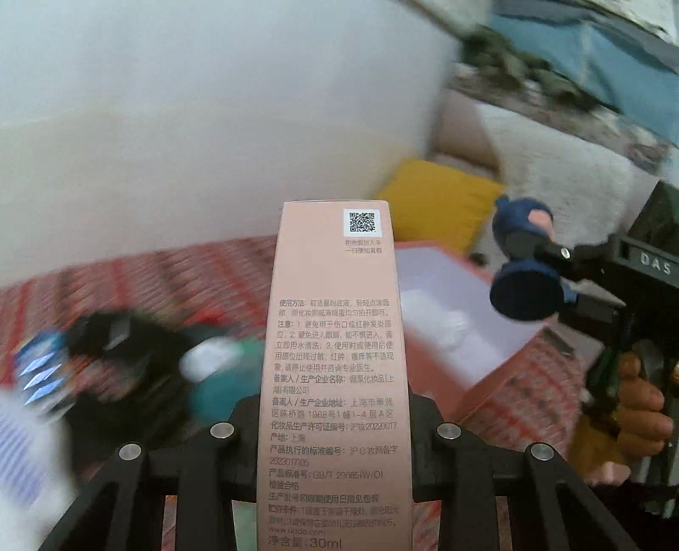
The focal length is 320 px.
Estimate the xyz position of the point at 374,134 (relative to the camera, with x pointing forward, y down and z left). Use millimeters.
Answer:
(901, -469, -110)

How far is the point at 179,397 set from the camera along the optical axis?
305 millimetres

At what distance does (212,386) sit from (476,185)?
948 millimetres

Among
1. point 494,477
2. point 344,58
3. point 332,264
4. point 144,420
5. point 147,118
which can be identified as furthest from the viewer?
point 344,58

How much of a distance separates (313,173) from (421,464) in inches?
33.91

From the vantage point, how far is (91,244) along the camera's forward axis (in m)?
0.532

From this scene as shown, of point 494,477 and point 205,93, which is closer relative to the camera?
point 494,477

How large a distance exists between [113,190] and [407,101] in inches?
35.44

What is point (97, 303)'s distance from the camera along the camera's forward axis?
1.392 feet

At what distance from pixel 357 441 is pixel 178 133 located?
69.9cm

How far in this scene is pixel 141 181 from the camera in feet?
1.813

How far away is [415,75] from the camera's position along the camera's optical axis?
867 mm

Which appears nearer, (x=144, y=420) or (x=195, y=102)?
(x=144, y=420)

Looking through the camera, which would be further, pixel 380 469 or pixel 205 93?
pixel 205 93

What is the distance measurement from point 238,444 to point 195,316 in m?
0.452

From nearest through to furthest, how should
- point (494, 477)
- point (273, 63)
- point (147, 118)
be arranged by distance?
point (494, 477) < point (147, 118) < point (273, 63)

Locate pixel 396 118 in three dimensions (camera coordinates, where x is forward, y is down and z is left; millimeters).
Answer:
(919, -545, -186)

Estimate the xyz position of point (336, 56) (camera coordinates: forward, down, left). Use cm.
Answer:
(67.7, -60.3, 0.7)

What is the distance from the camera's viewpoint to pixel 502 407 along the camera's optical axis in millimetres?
443

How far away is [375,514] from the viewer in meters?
0.055

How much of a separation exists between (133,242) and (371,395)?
726 millimetres

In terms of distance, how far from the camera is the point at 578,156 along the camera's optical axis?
65.3 cm

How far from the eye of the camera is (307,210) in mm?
97
